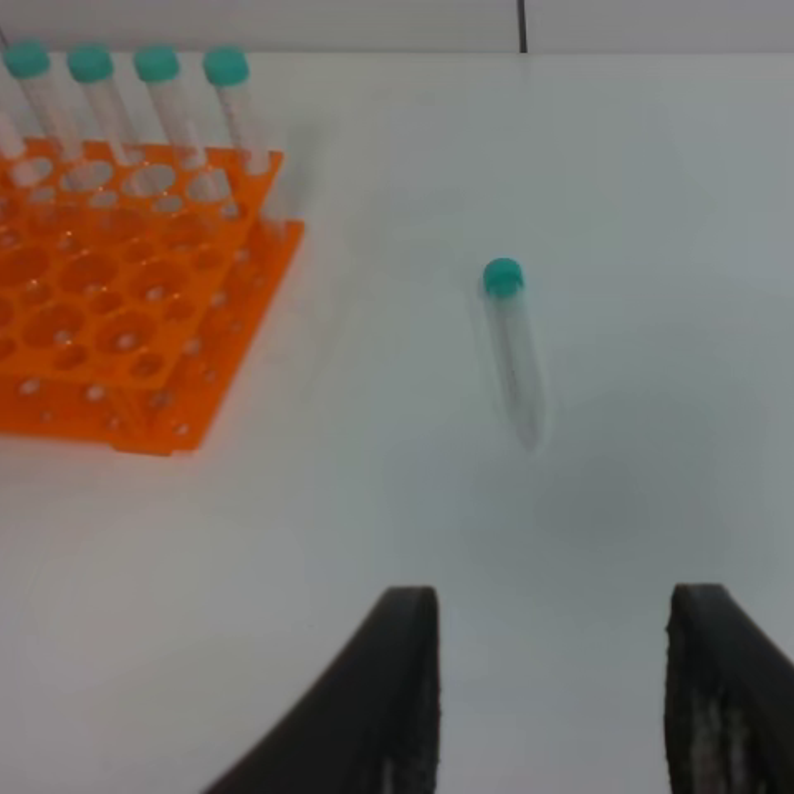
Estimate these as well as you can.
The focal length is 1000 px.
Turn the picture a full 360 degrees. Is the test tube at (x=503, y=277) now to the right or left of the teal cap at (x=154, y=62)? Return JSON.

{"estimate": "right"}

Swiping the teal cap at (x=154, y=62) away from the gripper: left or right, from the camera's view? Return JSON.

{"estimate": "left"}

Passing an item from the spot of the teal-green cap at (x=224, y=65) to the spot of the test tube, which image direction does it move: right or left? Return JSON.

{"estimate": "right"}

